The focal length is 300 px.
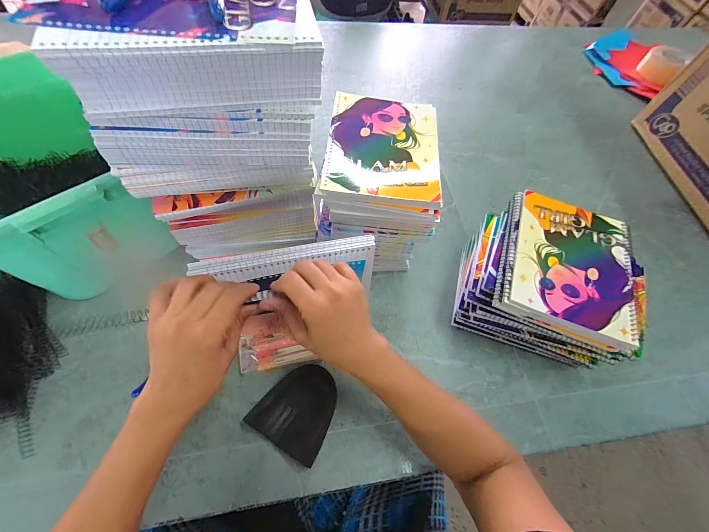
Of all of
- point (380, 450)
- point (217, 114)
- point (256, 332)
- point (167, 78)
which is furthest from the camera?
point (380, 450)

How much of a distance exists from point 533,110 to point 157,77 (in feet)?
3.038

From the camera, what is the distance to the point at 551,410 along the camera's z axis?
0.441 m

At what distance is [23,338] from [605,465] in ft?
6.028

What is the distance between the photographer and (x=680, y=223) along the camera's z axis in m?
0.663

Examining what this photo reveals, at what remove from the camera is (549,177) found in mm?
699

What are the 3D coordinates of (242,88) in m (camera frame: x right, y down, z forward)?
(-0.099, -0.157, 0.267)

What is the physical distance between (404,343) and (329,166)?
11.15 inches

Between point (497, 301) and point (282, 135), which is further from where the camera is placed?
point (497, 301)

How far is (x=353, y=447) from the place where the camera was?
0.400 m

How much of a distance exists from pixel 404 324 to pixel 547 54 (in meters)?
1.143

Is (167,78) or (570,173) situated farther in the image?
(570,173)

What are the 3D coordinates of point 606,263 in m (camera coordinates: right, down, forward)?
(0.336, -0.004, 0.402)

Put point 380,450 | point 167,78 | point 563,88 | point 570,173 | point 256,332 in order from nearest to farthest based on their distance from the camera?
point 167,78
point 256,332
point 380,450
point 570,173
point 563,88

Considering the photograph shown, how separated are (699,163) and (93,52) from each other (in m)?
1.060

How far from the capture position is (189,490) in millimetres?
364

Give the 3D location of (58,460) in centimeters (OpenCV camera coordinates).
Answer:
(-35.7, 23.4, 36.4)

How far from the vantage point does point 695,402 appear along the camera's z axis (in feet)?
1.555

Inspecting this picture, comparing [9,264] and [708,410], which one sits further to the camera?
[708,410]

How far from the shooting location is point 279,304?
29.0 cm

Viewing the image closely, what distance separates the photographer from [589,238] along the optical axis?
42.0cm

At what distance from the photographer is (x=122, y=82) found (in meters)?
0.238

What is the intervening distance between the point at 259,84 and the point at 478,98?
0.811 metres
